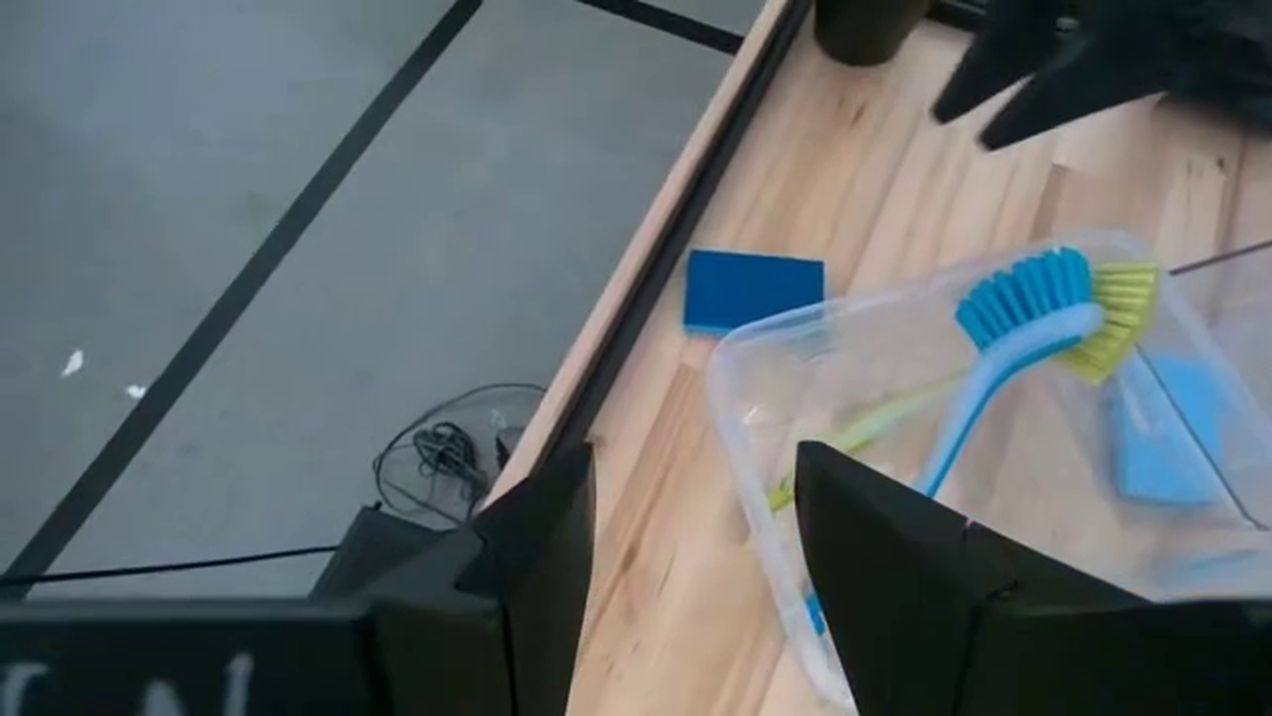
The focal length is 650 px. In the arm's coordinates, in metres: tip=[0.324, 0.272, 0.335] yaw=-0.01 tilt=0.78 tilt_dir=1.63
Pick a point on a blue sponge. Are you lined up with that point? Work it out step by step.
Blue sponge: at (748, 287)
Where the gripper would land if lowered vertically: (693, 611)
Error right in the picture ≈ 0.048 m
Error up in the picture ≈ 0.230 m
Picture right, in the arm's axes = (cos(yaw), sin(yaw)) = (cos(-0.01), sin(-0.01)) = (1.000, -0.010)
Picture up, in the arm's axes = (-sin(yaw), cos(yaw)) = (0.010, 1.000)
Move = error right · picture right + error up · picture up = 0.048 · (1.000, -0.010) + 0.230 · (0.010, 1.000) = (0.050, 0.230) m
Target = tip + move = (0.324, 0.272) + (0.050, 0.230) = (0.374, 0.502) m
Length of the move = √(0.050² + 0.230²) = 0.235 m
Lined up (within 0.02 m)? 0.235 ≥ 0.02, so no
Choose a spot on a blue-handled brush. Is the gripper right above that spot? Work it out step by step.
Blue-handled brush: at (1048, 309)
Where the gripper would land if lowered vertically: (693, 611)
Error right in the picture ≈ 0.180 m
Error up in the picture ≈ 0.130 m
Picture right, in the arm's axes = (cos(yaw), sin(yaw)) = (cos(-0.01), sin(-0.01)) = (1.000, -0.010)
Picture up, in the arm's axes = (-sin(yaw), cos(yaw)) = (0.010, 1.000)
Move = error right · picture right + error up · picture up = 0.180 · (1.000, -0.010) + 0.130 · (0.010, 1.000) = (0.181, 0.128) m
Target = tip + move = (0.324, 0.272) + (0.181, 0.128) = (0.505, 0.400) m
Length of the move = √(0.181² + 0.128²) = 0.222 m
Lined up (within 0.02 m)? 0.222 ≥ 0.02, so no
